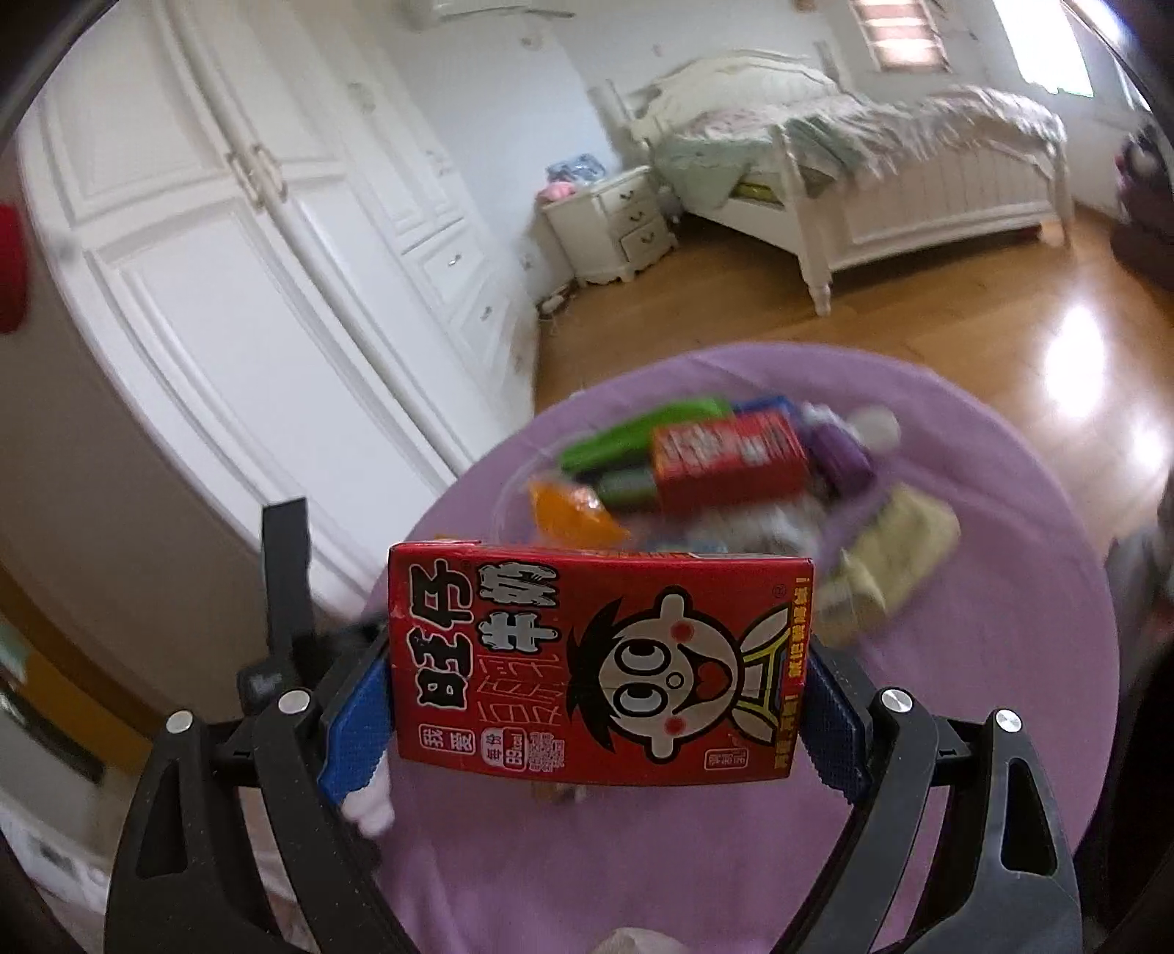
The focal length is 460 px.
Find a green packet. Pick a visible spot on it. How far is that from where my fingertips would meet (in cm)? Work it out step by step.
Where the fingertips would meet: pixel (593, 614), depth ~ 12.9 cm
Green packet: pixel (621, 445), depth ~ 35.8 cm
Ahead = object depth - fingertip depth = 35.8 - 12.9 = 22.9 cm
Right of the fingertips ~ 2.4 cm
Down from the fingertips ~ -7.1 cm
Distance = sqrt(ahead**2 + right**2 + down**2) = sqrt(22.9**2 + 2.4**2 + (-7.1)**2) = 24.1 cm
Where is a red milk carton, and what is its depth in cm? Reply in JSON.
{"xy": [536, 664], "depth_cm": 8.7}
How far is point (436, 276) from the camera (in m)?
1.133
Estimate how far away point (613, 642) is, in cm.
8.7
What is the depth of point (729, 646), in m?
0.085
